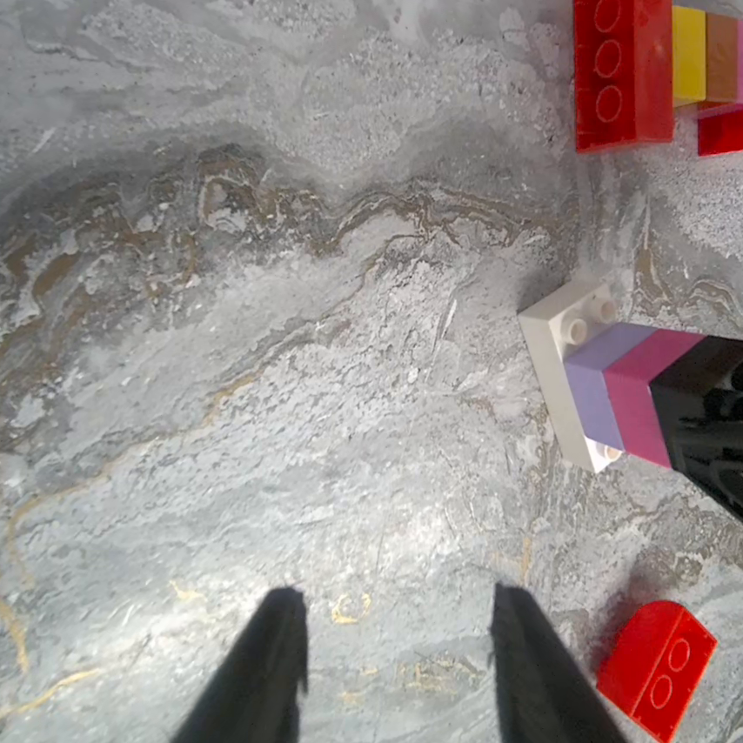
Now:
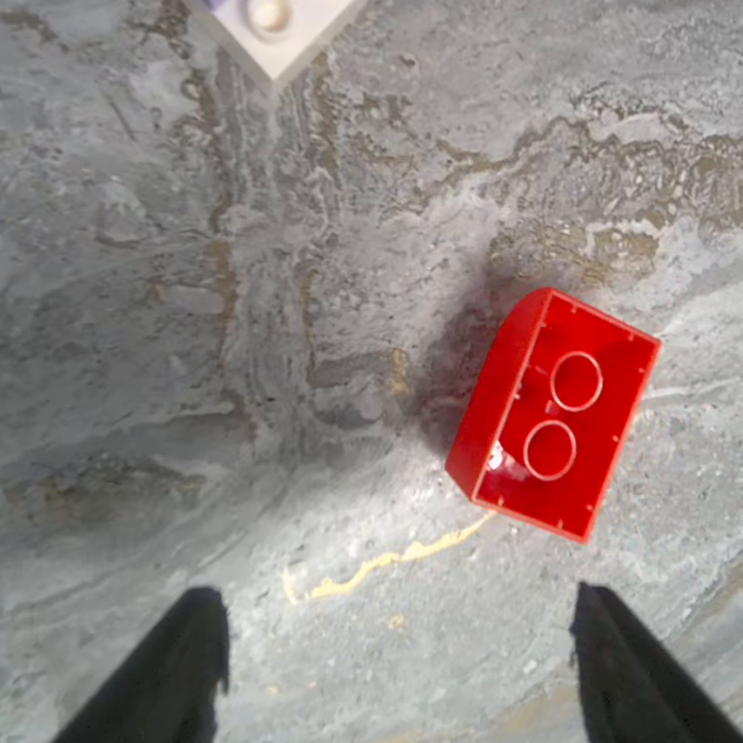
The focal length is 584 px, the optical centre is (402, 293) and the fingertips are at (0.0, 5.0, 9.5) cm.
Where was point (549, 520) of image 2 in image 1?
[654, 731]
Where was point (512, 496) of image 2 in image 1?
[643, 716]
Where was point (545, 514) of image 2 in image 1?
[653, 728]
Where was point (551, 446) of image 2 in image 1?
[660, 690]
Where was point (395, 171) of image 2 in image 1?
[607, 510]
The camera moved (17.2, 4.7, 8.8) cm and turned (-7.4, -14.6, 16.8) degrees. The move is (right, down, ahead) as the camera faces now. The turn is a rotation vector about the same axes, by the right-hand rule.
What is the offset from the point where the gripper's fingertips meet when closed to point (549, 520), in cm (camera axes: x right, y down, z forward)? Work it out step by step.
Match in image 1: (654, 731)
Lens distortion: small
Corrected for the turn = (654, 731) rotated by (7.4, 14.6, -16.8) degrees = (950, 571)
Parallax in x = 950 − 549 = 401 px
Pixels from centre = 950 − 402 = 548 px
Depth = (focal length × move right − pixels from centre × move ahead) ÷ parallax = (584 × 17.2 − 548 × 8.8) ÷ 401 = (10044.8 − 4822.4) ÷ 401 = 5222.4 ÷ 401 = 13.0 cm
Right of the camera ≈ 3.3 cm
Down from the camera ≈ 4.7 cm
From the fingertips = (right, down, depth) − fingertips = (3.3, 4.7, 13.0) − (0.0, 5.0, 9.5) = (3.3, -0.3, 3.5) cm
If I closed now, would that point be between the fingertips? no
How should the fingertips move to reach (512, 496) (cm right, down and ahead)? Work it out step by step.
Match in image 1: (643, 716)
Lens distortion: small
Corrected for the turn = (643, 716) rotated by (7.4, 14.6, -16.8) degrees = (932, 558)
Parallax in x = 932 − 512 = 420 px
Pixels from centre = 932 − 402 = 530 px
Depth = (focal length × move right − pixels from centre × move ahead) ÷ parallax = (584 × 17.2 − 530 × 8.8) ÷ 420 = (10044.8 − 4664) ÷ 420 = 5380.8 ÷ 420 = 12.8 cm
Right of the camera ≈ 2.4 cm
Down from the camera ≈ 4.1 cm
From the fingertips = (right, down, depth) − fingertips = (2.4, 4.1, 12.8) − (0.0, 5.0, 9.5) = (2.4, -0.9, 3.3) cm
If I closed now, would that point be between the fingertips? no
